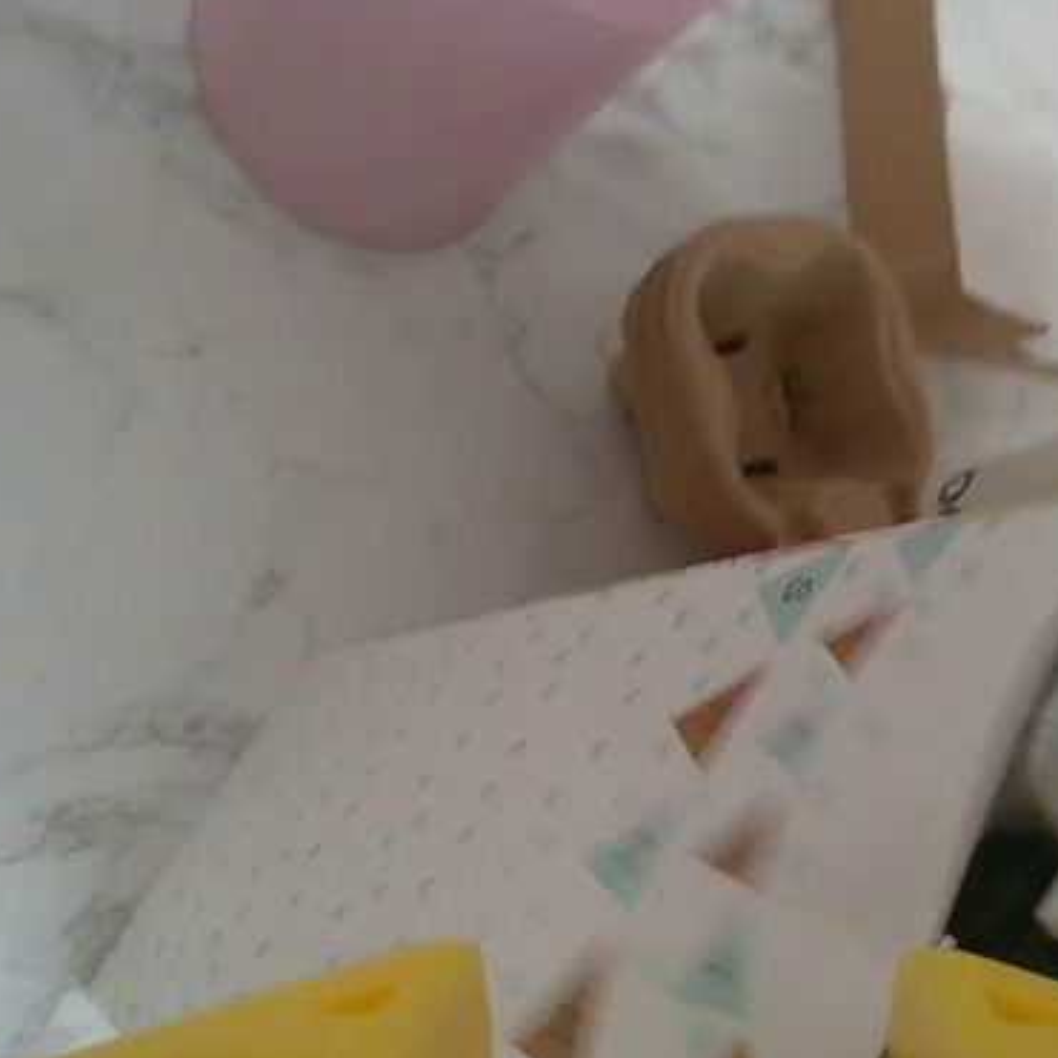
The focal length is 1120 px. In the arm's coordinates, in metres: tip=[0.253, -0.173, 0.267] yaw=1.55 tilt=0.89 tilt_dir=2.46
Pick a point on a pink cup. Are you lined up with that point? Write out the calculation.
Pink cup: pixel (384, 104)
Spot straight below the gripper: (126, 872)
Gap right in the image ≈ 0.032 m
Gap up in the image ≈ 0.198 m
Image right, in the arm's axes = (cos(yaw), sin(yaw)) = (cos(1.55), sin(1.55)) = (0.021, 1.000)
Image up, in the arm's axes = (-sin(yaw), cos(yaw)) = (-1.000, 0.021)
Move = gap right × image right + gap up × image up = 0.032 × (0.021, 1.000) + 0.198 × (-1.000, 0.021) = (-0.197, 0.036) m
Goal = tip + move = (0.253, -0.173) + (-0.197, 0.036) = (0.056, -0.137) m
Length of the move = √((-0.197)² + 0.036²) = 0.200 m
Lined up (within 0.02 m)? 0.200 ≥ 0.02, so no
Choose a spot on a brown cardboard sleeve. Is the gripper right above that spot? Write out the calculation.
Brown cardboard sleeve: pixel (899, 187)
Spot straight below the gripper: (126, 872)
Gap right in the image ≈ 0.264 m
Gap up in the image ≈ 0.278 m
Image right, in the arm's axes = (cos(yaw), sin(yaw)) = (cos(1.55), sin(1.55)) = (0.021, 1.000)
Image up, in the arm's axes = (-sin(yaw), cos(yaw)) = (-1.000, 0.021)
Move = gap right × image right + gap up × image up = 0.264 × (0.021, 1.000) + 0.278 × (-1.000, 0.021) = (-0.272, 0.270) m
Goal = tip + move = (0.253, -0.173) + (-0.272, 0.270) = (-0.019, 0.097) m
Length of the move = √((-0.272)² + 0.270²) = 0.383 m
Lined up (within 0.02 m)? 0.383 ≥ 0.02, so no
